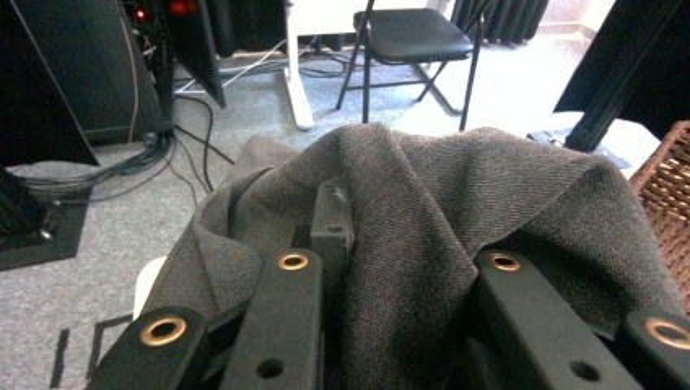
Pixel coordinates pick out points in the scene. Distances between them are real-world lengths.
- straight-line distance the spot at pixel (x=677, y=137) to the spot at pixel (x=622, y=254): 17.3 in.
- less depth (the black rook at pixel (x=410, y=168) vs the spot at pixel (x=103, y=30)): No black rook in view.
